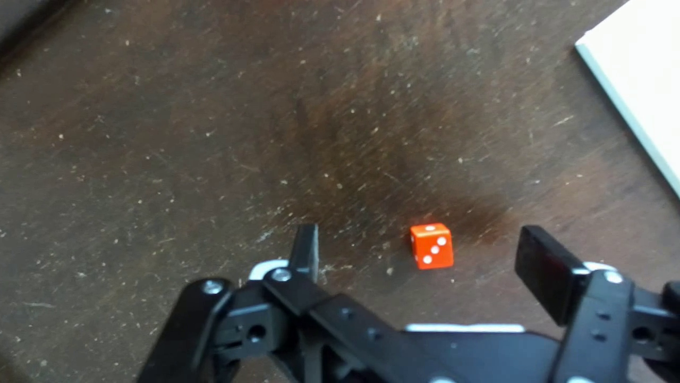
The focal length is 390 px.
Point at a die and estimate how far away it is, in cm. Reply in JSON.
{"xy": [430, 247], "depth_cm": 16.6}
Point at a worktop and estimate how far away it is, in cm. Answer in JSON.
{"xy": [171, 128], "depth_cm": 17.3}
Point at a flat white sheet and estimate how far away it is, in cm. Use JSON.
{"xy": [638, 85], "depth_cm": 16.7}
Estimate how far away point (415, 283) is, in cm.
18.4
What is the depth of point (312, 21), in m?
0.166
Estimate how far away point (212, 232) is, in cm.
18.1
